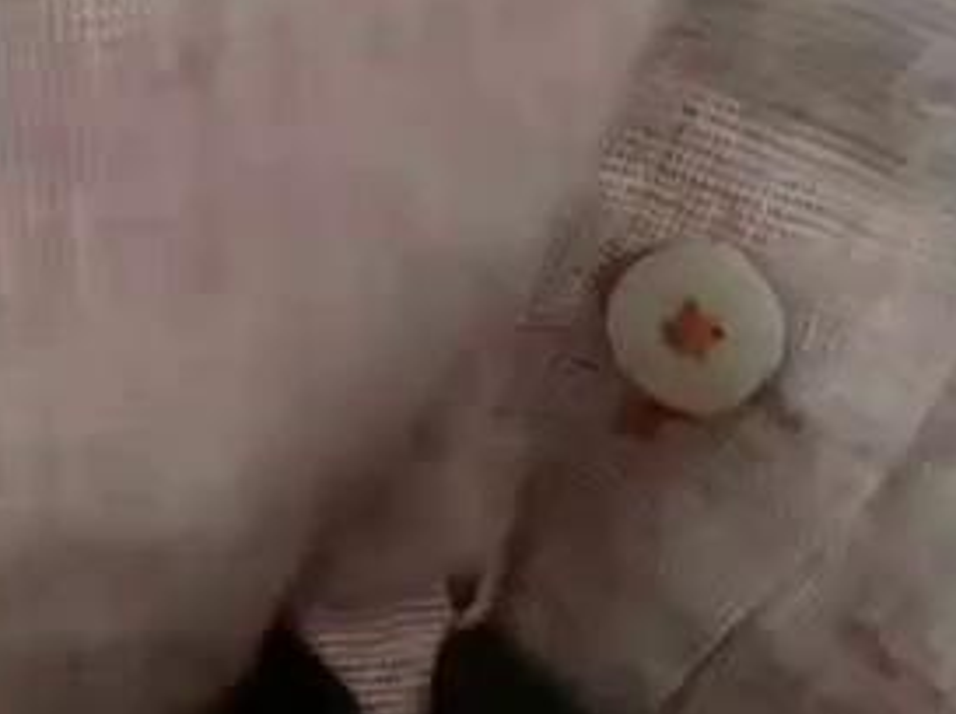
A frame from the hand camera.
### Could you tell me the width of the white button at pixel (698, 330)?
Around 17 mm across.

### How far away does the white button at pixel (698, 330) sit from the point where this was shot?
Somewhere near 113 mm.

